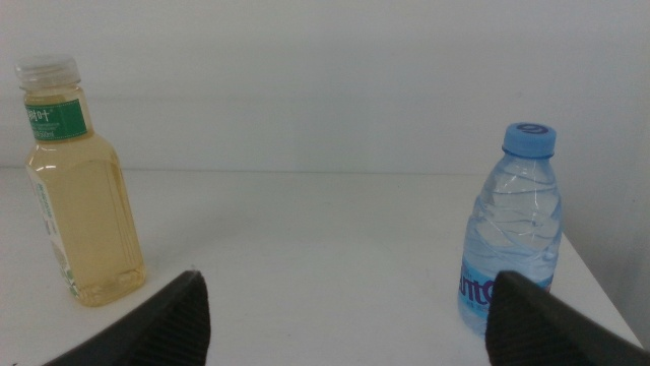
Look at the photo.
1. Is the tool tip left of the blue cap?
yes
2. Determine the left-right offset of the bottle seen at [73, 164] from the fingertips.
Best guess: 19.3 cm to the left.
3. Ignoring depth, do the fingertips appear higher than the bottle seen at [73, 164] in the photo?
No.
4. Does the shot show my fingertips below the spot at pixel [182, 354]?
No.
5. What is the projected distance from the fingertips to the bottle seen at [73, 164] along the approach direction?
Estimated 22.4 cm.
